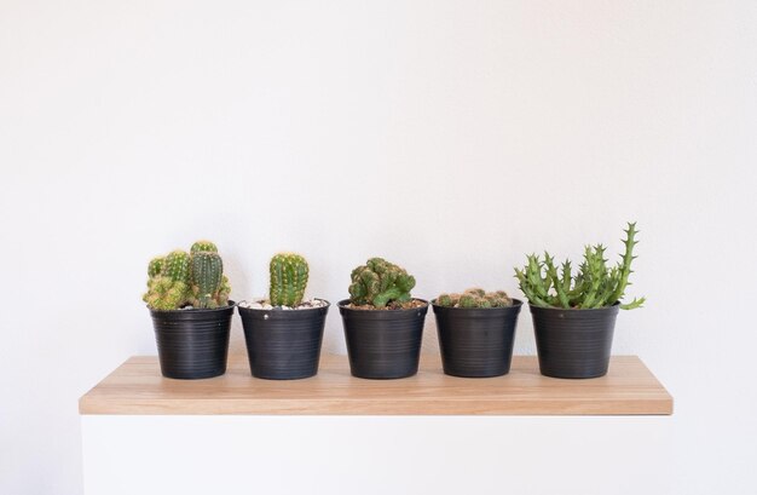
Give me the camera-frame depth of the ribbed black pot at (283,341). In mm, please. about 1380 millimeters
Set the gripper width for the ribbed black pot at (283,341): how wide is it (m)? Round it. about 0.08 meters
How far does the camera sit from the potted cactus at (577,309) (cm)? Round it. about 137 centimeters
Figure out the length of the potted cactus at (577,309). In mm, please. about 177 millimeters
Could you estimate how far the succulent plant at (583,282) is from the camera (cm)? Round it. about 139 centimeters
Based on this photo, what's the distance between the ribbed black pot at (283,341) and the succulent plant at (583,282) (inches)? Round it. about 13 inches
